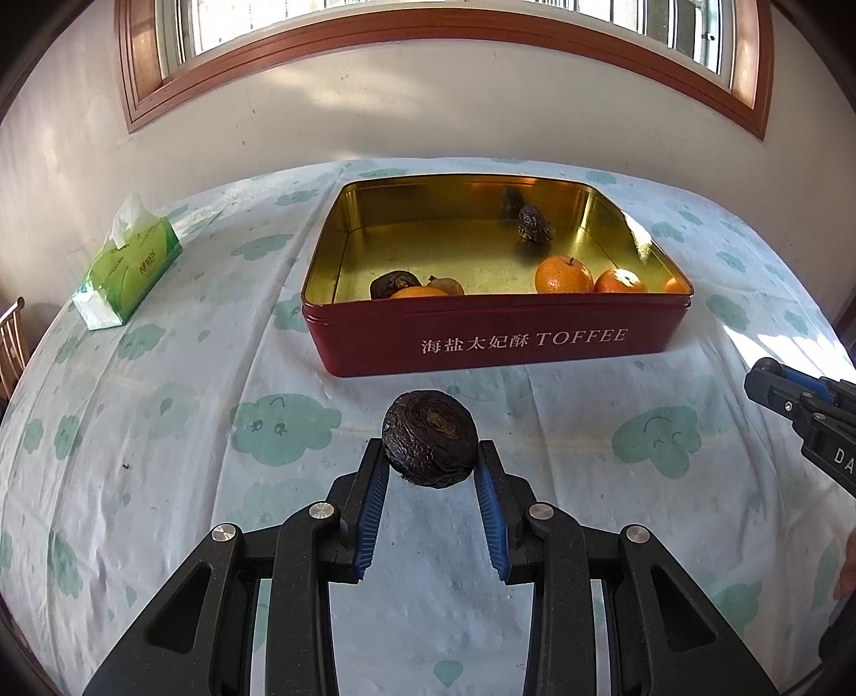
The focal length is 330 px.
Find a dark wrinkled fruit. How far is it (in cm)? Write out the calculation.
Location: (431, 437)
Endpoints: (382, 439), (478, 439)
Apparent size = 478 − 382 = 96 px
True size ≈ 3.3 cm
Distance = focal length × true size ÷ apparent size = 330 × 3.3 ÷ 96 = 11.3 cm
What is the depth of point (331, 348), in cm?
16.5
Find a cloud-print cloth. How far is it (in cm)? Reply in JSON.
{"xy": [161, 429], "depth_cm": 15.8}
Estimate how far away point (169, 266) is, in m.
0.287
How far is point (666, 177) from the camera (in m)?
0.509
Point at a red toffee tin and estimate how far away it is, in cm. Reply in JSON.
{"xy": [498, 338], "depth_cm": 16.7}
